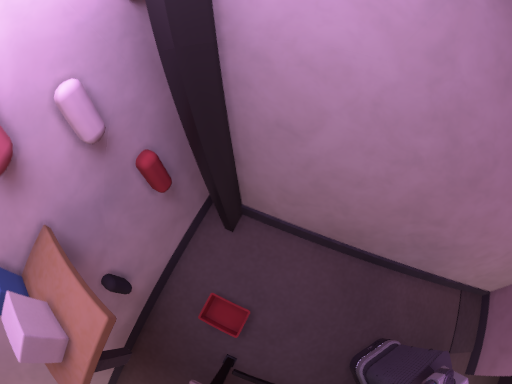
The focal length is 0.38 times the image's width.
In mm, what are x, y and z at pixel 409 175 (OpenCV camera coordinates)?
(768, -83, 753)

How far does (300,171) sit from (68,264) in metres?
1.212

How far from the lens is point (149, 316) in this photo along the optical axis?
1428 millimetres

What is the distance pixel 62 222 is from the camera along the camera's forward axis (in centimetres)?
55.6

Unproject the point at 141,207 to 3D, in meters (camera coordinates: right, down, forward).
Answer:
(-0.728, 0.099, 1.081)

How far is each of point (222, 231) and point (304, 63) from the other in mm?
1671

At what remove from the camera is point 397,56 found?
40.7cm

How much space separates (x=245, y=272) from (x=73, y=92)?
178.6 cm

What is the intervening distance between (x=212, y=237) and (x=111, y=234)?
1100 mm

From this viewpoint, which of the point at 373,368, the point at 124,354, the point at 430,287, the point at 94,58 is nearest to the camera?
the point at 124,354

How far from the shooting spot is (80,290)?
34.7 cm

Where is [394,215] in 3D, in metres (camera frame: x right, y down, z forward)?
(0.899, 0.153, 1.027)

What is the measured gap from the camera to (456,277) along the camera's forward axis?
1170 millimetres

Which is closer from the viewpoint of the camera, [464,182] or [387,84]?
[387,84]

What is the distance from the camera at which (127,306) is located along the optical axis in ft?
3.654

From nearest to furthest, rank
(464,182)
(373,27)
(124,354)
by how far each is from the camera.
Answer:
1. (373,27)
2. (124,354)
3. (464,182)

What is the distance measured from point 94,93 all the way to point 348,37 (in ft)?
3.263

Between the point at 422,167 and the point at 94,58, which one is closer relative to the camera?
the point at 94,58

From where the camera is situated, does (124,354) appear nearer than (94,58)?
Yes

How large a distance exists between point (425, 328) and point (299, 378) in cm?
151.4

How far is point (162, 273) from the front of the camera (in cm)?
152.3

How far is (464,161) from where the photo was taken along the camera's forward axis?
501mm

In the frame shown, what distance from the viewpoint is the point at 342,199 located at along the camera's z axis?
1.157 metres
